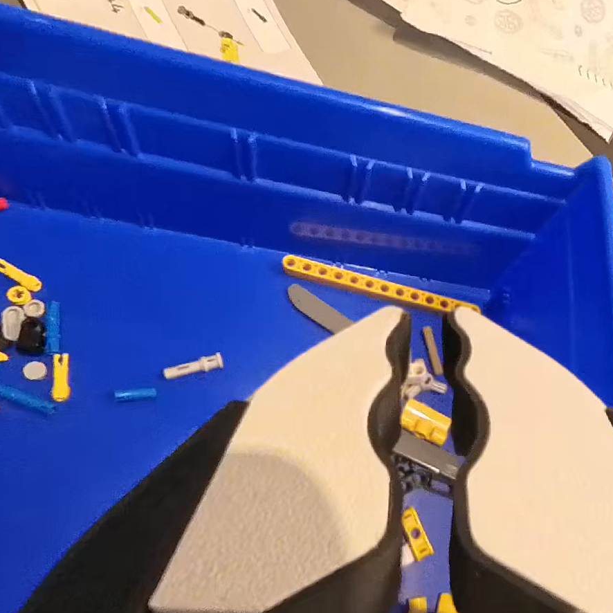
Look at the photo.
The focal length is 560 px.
> Measure point x=606, y=351 to point x=398, y=499, straight line.
1) 226 mm
2) 144 mm
2
> Need to know if point x=605, y=142 is further from the camera than point x=398, y=499.
1) Yes
2) No
1
> How far does the camera sit from point x=43, y=539?
1) 1018 mm
2) 115 mm
3) 492 mm
4) 238 mm
4
> Does the camera see point x=606, y=351 from a shorter distance than point x=129, y=447?
1) No
2) Yes
2
> Give me the range from the camera to point x=315, y=117.
1) 145 mm
2) 217 mm
2
> How far is point x=472, y=397 from where the picture was taken?
1) 93 mm
2) 193 mm
1
